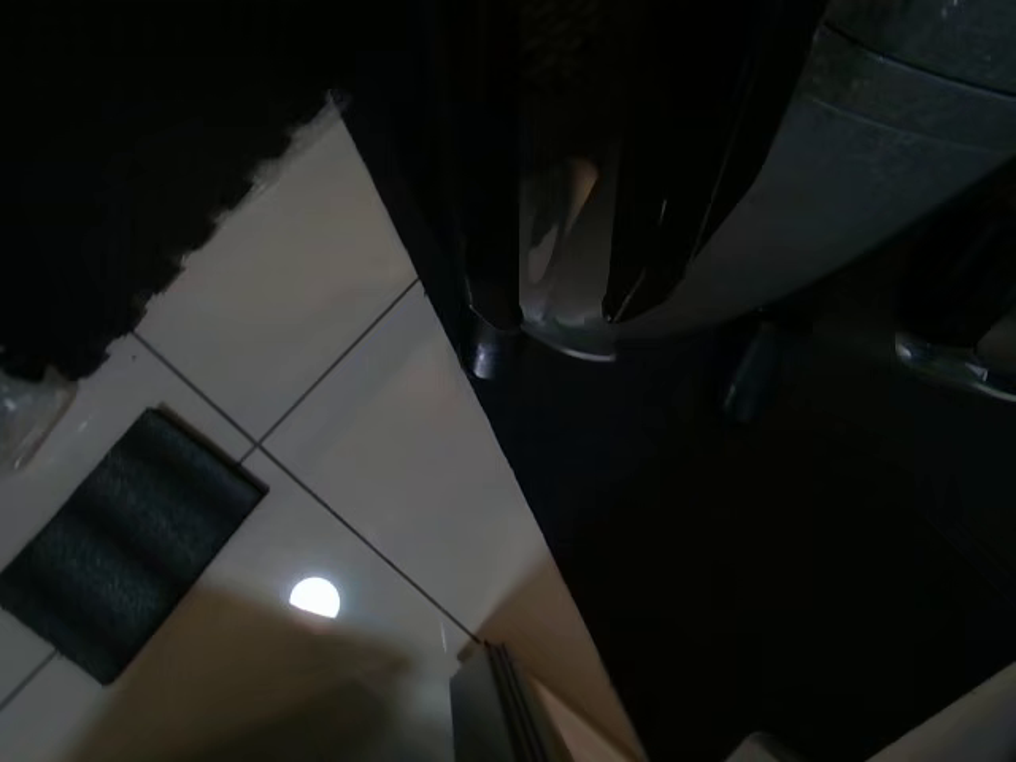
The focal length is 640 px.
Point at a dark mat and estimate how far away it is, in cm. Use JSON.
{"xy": [127, 540], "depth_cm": 58.9}
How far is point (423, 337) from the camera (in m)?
0.629
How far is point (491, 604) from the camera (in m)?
0.646
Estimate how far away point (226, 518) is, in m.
0.607
